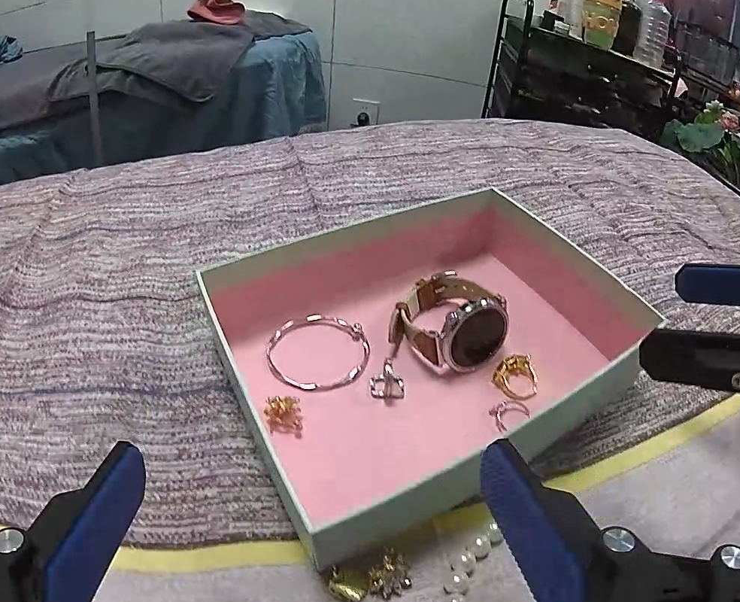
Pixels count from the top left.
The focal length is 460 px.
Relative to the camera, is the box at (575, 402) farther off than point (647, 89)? no
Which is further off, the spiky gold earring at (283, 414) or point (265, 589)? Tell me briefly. Probably the spiky gold earring at (283, 414).
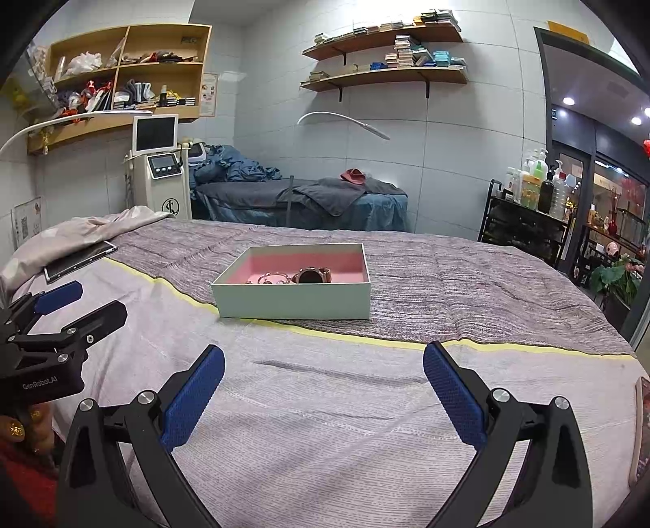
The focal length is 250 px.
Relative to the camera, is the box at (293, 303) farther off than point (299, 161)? no
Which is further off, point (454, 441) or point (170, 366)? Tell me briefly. Probably point (170, 366).
